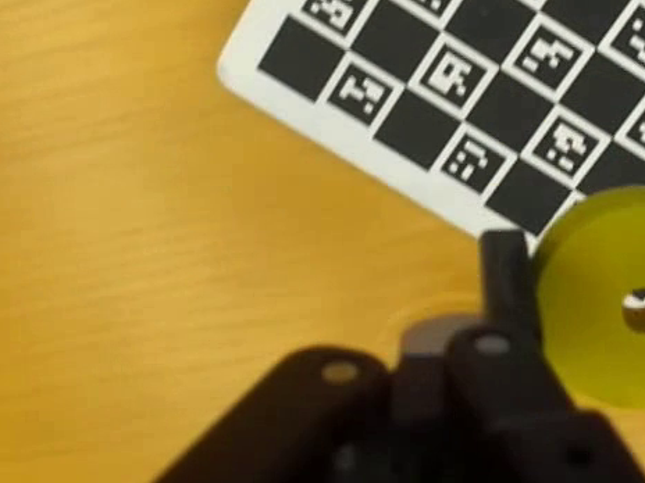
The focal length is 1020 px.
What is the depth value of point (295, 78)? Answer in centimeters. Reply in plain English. 30.3 centimeters.
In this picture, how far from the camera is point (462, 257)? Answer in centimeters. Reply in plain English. 33.5 centimeters from the camera.
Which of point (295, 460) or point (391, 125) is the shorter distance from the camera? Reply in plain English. The closer one is point (295, 460).
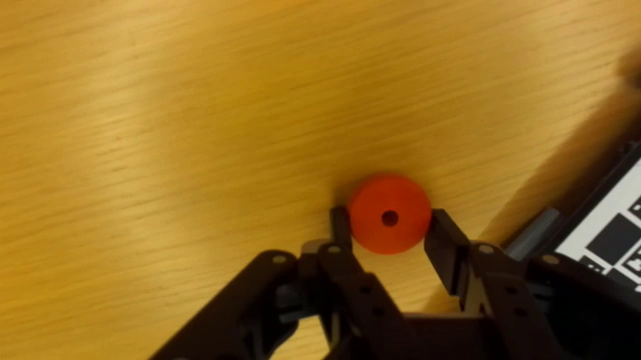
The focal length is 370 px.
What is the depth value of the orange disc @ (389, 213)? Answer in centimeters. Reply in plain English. 16.4 centimeters.
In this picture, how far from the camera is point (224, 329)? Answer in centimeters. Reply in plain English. 8.8 centimeters from the camera.
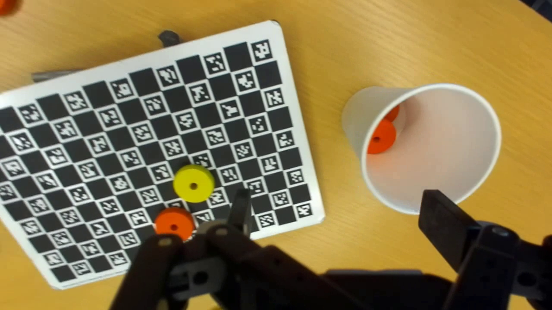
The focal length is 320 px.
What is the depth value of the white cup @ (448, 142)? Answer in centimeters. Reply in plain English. 23.9 centimeters.
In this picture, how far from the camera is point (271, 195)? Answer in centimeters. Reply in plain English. 31.2 centimeters from the camera.
